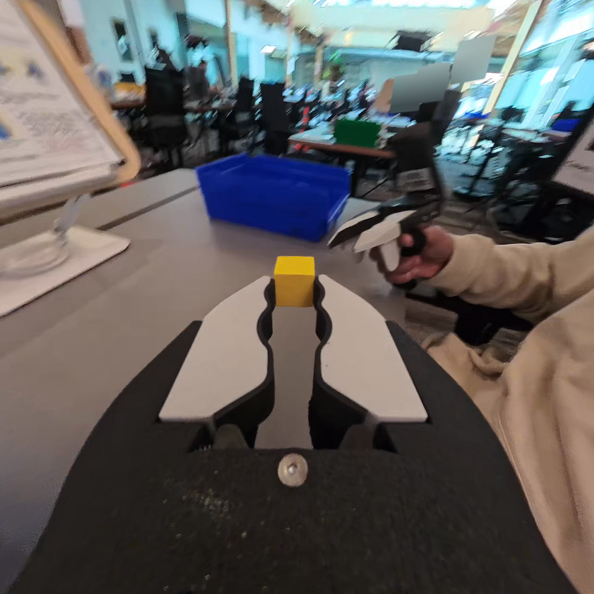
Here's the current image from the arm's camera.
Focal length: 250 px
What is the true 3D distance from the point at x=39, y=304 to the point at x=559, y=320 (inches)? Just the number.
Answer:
26.4
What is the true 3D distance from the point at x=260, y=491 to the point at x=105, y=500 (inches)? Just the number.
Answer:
1.2
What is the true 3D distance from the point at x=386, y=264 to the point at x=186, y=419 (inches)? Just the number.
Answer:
11.1
